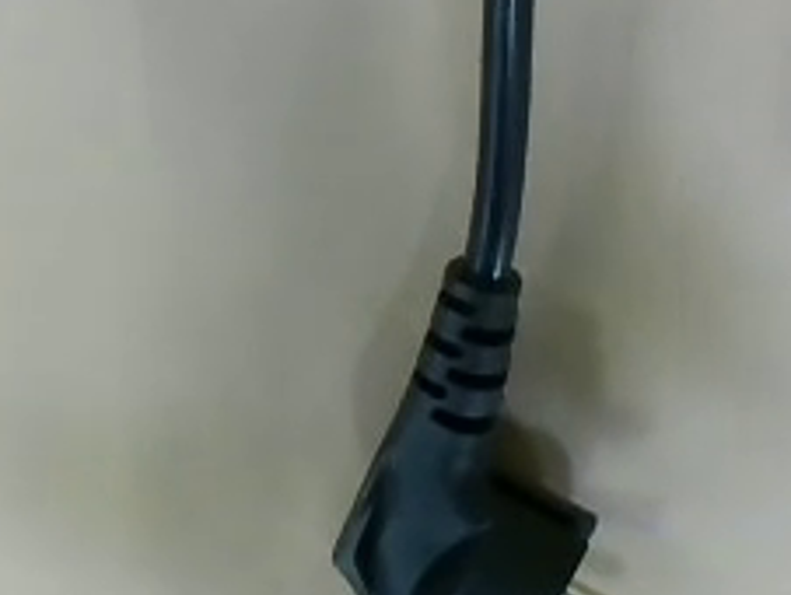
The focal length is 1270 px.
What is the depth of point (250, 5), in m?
0.183
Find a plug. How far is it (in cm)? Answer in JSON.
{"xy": [456, 551], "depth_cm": 18.3}
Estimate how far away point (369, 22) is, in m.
0.183
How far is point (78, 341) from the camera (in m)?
0.202
